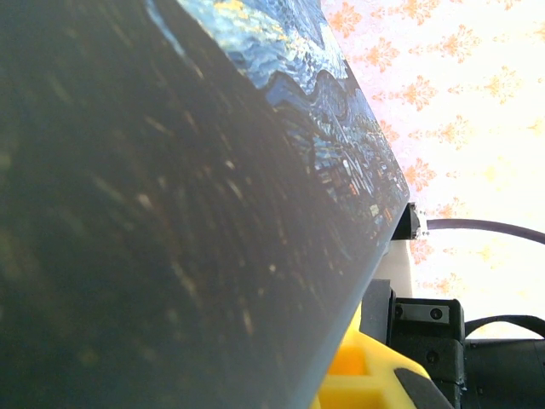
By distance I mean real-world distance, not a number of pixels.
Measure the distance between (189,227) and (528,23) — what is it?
2.226 ft

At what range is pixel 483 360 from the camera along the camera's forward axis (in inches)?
7.98

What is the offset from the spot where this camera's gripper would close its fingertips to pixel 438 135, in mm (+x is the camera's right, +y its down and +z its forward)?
(296, -158, 489)

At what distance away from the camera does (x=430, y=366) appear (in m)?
0.159

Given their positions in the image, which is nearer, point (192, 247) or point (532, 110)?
point (192, 247)

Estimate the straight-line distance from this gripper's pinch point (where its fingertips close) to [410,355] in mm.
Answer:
109

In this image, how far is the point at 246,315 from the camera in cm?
4.9

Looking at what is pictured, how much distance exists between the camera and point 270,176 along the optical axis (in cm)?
6.2

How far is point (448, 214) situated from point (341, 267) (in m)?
0.612

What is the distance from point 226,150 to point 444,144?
621 mm

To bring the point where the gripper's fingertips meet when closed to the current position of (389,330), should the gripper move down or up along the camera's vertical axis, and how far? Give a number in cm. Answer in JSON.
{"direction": "down", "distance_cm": 2.7}

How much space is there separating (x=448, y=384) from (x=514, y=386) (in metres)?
0.071

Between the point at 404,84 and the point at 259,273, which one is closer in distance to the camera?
the point at 259,273

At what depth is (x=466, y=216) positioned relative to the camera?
0.590m

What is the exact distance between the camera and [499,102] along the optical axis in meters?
0.541

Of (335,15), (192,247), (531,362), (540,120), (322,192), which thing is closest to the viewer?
(192,247)

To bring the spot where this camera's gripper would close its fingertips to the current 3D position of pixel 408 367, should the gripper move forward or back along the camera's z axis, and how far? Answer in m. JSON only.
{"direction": "back", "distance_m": 0.030}

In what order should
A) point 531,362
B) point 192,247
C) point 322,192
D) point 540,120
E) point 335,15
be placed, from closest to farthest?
point 192,247 < point 322,192 < point 531,362 < point 540,120 < point 335,15

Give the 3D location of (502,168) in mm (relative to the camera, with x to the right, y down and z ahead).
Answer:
(394, -62, 557)

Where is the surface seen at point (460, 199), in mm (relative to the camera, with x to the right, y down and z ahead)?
(340, -10, 589)

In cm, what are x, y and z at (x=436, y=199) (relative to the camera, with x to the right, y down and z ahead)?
(30.4, -1.0, 60.3)

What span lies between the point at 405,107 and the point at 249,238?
620 mm

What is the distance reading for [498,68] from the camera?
533 millimetres

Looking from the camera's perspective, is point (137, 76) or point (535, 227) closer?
point (137, 76)

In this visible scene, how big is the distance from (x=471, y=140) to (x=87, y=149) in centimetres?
65.0

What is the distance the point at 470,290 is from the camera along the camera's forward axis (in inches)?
24.07

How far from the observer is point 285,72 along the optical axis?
0.079m
